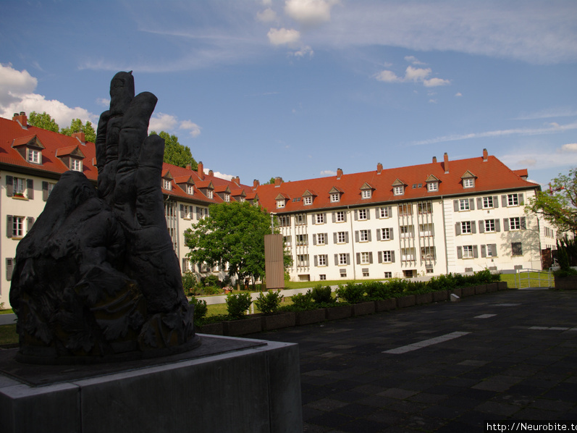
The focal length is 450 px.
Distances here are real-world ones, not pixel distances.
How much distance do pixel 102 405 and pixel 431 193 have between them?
53575 millimetres

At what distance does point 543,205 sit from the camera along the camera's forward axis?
4599 centimetres

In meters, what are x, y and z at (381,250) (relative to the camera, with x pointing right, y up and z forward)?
(11.58, -4.26, 55.49)

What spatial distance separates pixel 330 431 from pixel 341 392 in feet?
4.72

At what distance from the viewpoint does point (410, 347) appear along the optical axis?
9.22 metres

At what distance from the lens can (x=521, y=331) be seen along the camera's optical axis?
10655 mm

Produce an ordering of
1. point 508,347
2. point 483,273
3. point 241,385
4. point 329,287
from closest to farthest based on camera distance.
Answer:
point 241,385 < point 508,347 < point 329,287 < point 483,273

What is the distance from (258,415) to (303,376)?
294cm

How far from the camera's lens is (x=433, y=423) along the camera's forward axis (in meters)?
4.83

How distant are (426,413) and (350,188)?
5651 cm

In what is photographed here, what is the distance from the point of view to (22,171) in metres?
32.7

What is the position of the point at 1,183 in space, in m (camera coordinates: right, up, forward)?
(-19.52, 2.24, 31.32)

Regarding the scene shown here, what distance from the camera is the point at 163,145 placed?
16.6 feet

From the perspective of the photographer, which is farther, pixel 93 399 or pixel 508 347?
pixel 508 347

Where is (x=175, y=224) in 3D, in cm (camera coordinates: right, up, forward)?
(-1191, -88, 4808)

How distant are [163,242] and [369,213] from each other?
53.2 metres

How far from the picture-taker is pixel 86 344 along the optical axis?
4240mm

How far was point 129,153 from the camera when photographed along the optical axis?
17.0 ft

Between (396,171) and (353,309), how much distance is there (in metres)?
46.9

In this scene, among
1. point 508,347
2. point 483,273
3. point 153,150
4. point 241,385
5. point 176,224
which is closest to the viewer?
point 241,385

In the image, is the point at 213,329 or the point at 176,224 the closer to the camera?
the point at 213,329

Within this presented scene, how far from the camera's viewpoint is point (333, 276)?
58.3 meters

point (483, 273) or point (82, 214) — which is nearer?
point (82, 214)
